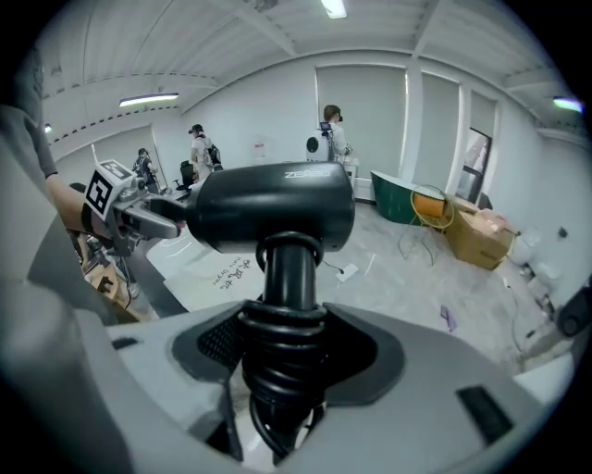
| the surface at 279,110 ↔ the surface at 220,125 distance | 1.64 m |
| the surface at 376,212 z distance from camera | 2.17 m |
| the surface at 220,125 depth from viewpoint | 2.73 m |
| lens-to-surface at 279,110 distance | 2.17 m |
| depth reading for the surface at 400,170 | 1.93 m |
| camera depth of the surface at 298,125 | 2.23 m |
| the surface at 289,112 depth (from camera) | 2.13 m |
| viewer distance to the surface at 247,111 | 2.36 m |
